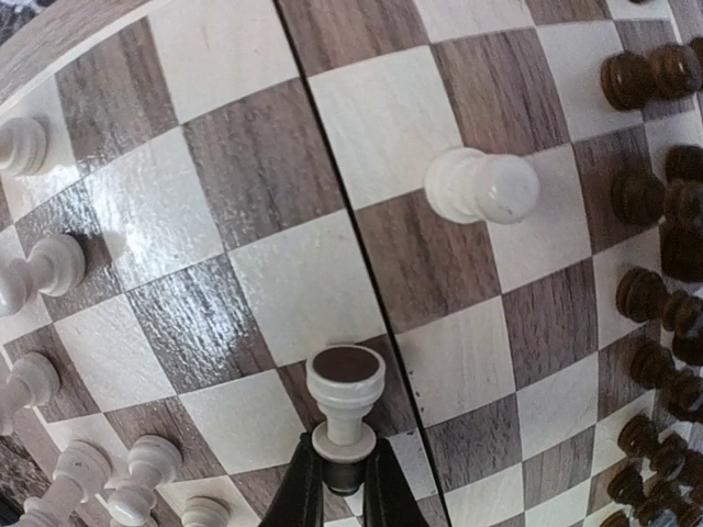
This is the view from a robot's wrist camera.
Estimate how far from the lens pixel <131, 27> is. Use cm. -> About 6.8 cm.
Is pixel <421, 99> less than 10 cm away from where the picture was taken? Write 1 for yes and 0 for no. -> 1
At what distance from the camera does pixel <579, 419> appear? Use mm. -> About 99 mm.
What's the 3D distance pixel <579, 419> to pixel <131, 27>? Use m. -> About 0.170 m.
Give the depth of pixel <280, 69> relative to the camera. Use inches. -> About 2.9 in.
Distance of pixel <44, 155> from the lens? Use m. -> About 0.073 m.
